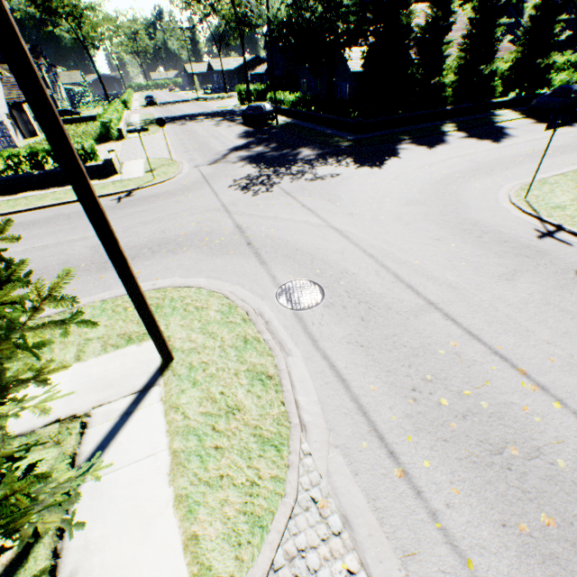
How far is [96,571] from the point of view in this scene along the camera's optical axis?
122 inches

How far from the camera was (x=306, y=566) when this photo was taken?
3.05 meters

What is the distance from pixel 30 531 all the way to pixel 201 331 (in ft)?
11.7

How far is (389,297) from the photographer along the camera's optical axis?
21.0 feet

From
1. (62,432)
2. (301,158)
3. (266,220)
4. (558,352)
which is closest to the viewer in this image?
(62,432)

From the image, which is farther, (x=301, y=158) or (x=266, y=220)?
(x=301, y=158)

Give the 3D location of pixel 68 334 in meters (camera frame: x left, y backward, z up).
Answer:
(2.18, -2.87, -0.45)

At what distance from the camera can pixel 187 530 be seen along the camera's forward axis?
331 cm

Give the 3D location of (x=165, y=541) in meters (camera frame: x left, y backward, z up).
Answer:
(1.39, -3.25, -2.85)

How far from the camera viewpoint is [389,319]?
589 centimetres

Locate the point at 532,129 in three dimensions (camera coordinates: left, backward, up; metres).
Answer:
(-15.37, -18.19, 10.03)

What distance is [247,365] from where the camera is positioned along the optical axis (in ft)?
16.7

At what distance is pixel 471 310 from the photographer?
19.4 feet

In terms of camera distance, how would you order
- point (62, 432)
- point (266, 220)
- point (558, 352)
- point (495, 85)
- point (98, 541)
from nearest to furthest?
point (98, 541) → point (62, 432) → point (558, 352) → point (266, 220) → point (495, 85)

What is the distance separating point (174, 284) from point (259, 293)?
7.25 ft

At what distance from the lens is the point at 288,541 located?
322 centimetres

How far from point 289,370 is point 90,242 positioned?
8.62m

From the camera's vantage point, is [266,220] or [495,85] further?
[495,85]

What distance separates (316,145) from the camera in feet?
61.5

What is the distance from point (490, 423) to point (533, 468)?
620 millimetres

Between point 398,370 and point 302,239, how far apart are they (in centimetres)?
505

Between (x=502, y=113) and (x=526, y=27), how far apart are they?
25.4ft

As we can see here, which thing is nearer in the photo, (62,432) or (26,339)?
(26,339)
